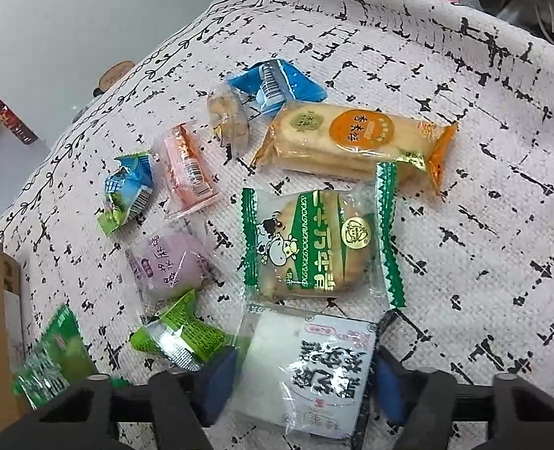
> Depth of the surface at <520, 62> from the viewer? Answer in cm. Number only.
15.1
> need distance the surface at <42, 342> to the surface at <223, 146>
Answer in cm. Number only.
14.9
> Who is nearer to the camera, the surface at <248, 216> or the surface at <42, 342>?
surface at <42, 342>
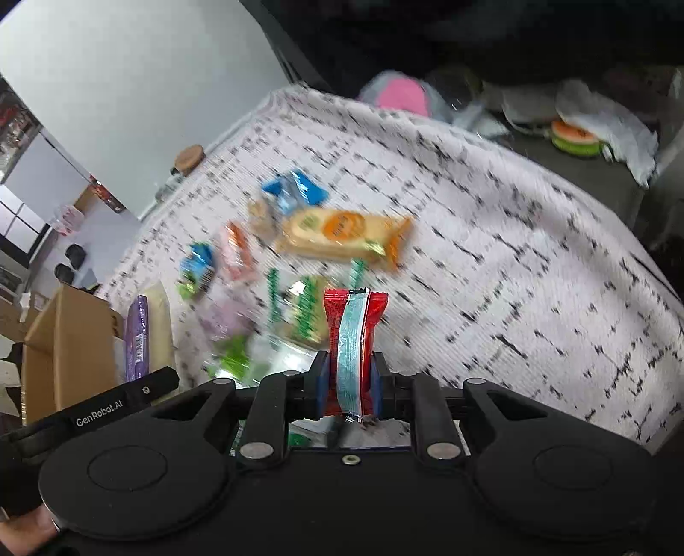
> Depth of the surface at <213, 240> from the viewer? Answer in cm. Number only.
31.0
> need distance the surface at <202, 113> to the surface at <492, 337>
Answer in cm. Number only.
137.6
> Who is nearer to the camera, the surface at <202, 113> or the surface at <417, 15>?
surface at <417, 15>
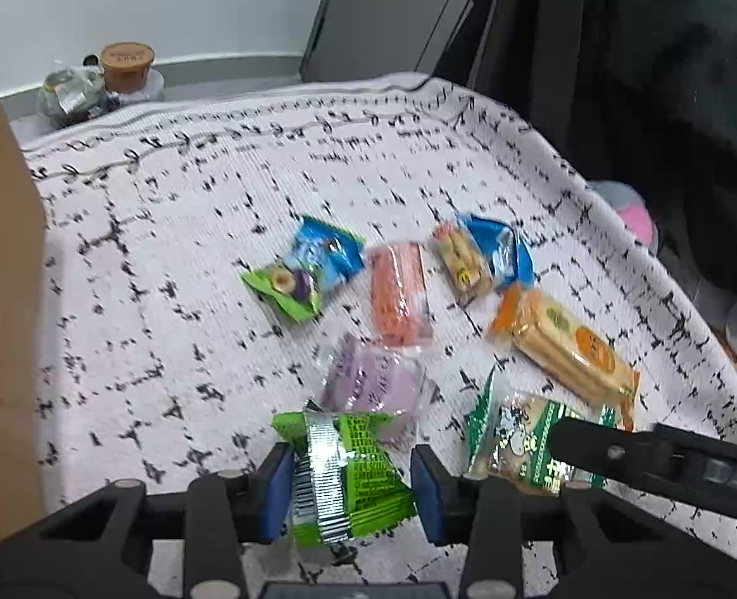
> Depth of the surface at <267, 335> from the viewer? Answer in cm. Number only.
22.1
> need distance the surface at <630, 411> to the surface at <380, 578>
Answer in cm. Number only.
16.8
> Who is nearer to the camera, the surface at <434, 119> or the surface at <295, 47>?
surface at <434, 119>
